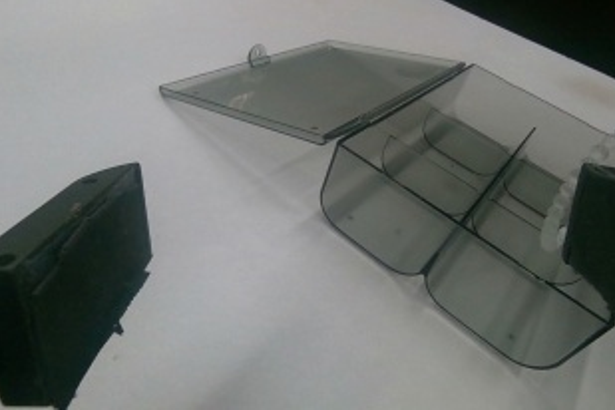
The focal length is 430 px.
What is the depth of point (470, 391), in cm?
16.4
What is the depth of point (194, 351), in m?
0.148
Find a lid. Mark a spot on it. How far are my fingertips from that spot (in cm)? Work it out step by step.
Where the fingertips would meet: pixel (349, 179), depth ≈ 11.2 cm
Lid: pixel (311, 92), depth ≈ 30.5 cm
Forward = object depth − fingertip depth = 30.5 − 11.2 = 19.3 cm
Right of the fingertips ≈ -0.9 cm
Down from the fingertips ≈ -5.8 cm
Total distance = √(forward² + right² + down²) = √(19.3² + (-0.9)² + (-5.8)²) = 20.2 cm
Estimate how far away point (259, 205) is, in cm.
21.1
